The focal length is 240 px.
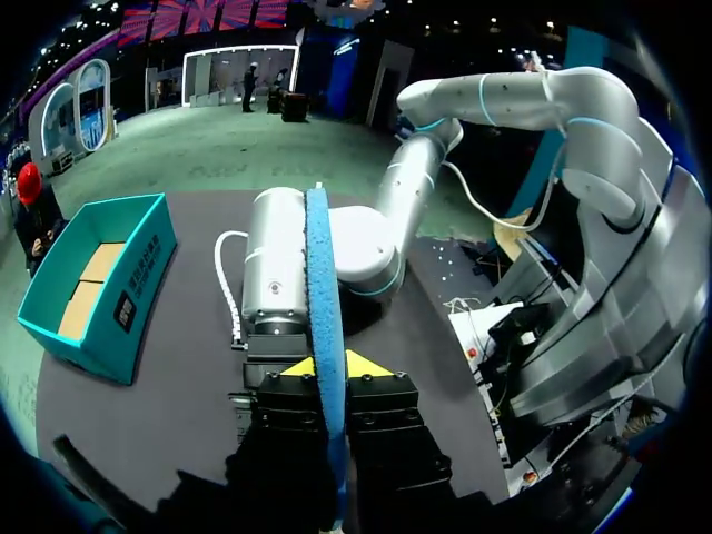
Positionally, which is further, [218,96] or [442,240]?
[218,96]

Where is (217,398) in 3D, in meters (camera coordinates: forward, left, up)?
(0.275, 0.198, -0.201)

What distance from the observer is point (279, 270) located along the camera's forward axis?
0.873 feet

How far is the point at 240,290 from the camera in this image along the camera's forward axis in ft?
1.40

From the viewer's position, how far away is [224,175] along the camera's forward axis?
2.32m

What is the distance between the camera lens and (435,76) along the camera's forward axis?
4.23 m

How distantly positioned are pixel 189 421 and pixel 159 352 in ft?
0.44

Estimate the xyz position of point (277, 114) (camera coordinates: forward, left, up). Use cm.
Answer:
(498.8, 182.4, 394.2)

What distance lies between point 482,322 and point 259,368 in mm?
828

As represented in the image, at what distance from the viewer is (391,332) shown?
43.0 cm

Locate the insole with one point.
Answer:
(325, 333)

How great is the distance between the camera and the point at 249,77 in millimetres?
3997

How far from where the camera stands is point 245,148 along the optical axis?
9.854 ft

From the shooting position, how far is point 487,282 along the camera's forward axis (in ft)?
5.88

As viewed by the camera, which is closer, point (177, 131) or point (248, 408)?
point (248, 408)

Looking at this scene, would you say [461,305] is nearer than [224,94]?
Yes

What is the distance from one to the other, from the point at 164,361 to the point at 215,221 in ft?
1.29

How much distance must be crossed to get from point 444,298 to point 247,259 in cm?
152.6
